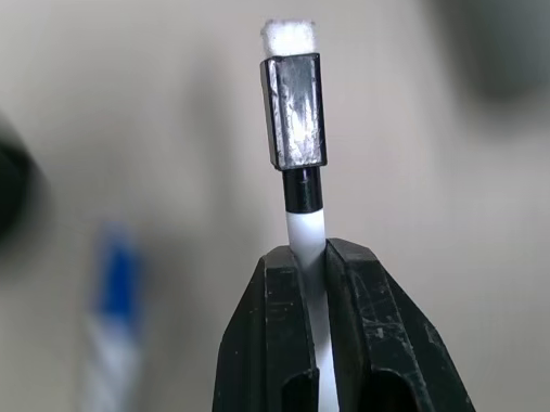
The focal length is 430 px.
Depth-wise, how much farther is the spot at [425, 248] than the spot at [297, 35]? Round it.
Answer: About 2 in
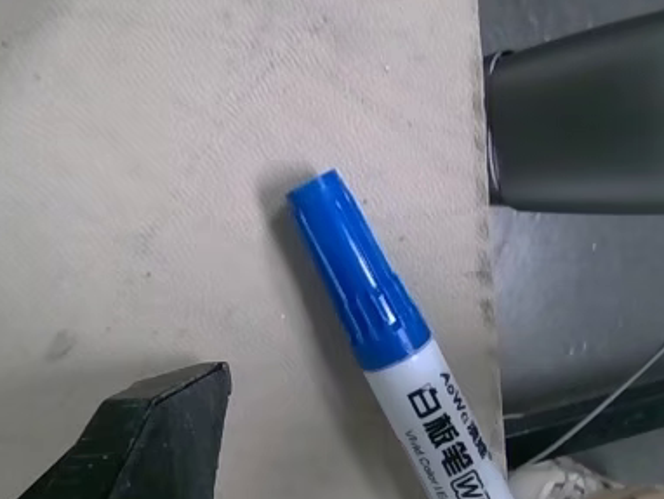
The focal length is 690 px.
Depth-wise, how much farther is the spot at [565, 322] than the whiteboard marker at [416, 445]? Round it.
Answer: About 28 in
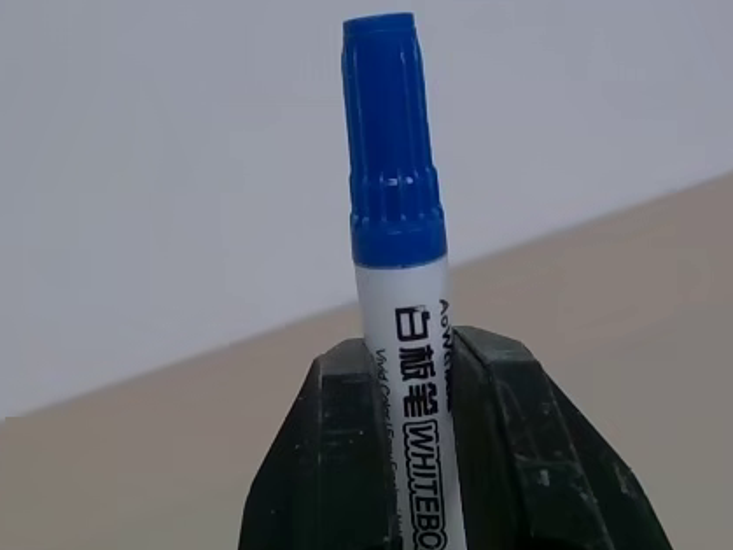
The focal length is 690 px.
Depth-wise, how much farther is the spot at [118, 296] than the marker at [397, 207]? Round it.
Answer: About 18 in
